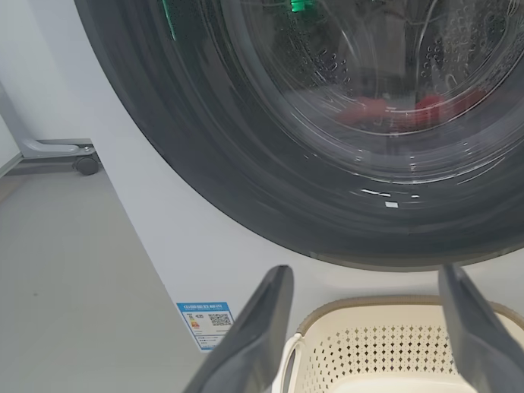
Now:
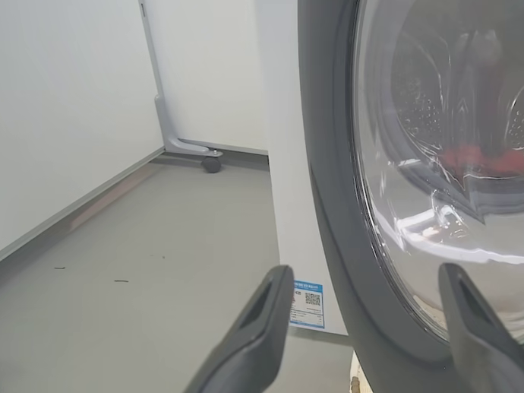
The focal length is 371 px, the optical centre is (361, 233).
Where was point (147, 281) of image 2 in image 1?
[15, 337]
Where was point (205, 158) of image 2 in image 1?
[76, 158]
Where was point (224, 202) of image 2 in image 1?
[108, 209]
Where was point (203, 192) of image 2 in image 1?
[79, 202]
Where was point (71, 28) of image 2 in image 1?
out of view
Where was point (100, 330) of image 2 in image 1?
out of view
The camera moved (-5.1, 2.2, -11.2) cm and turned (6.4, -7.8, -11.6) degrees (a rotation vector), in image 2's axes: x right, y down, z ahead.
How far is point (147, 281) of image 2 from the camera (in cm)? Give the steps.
In image 1: (15, 337)
Lens distortion: too large to triangulate
Estimated depth ~ 63.0 cm
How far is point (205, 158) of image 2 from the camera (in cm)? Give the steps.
In image 1: (76, 158)
Lens distortion: too large to triangulate
Estimated depth ~ 97.4 cm
